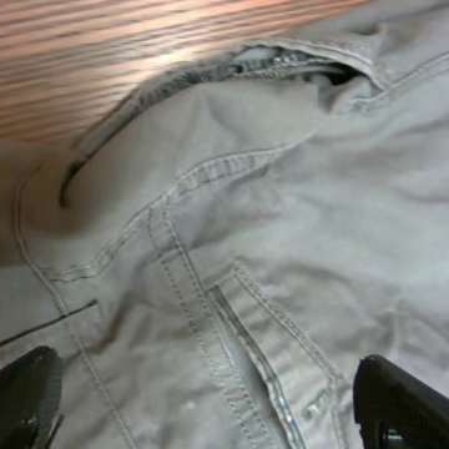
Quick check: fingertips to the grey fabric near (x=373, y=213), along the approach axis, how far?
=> 0.12 m
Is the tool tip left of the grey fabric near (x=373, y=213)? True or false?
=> true
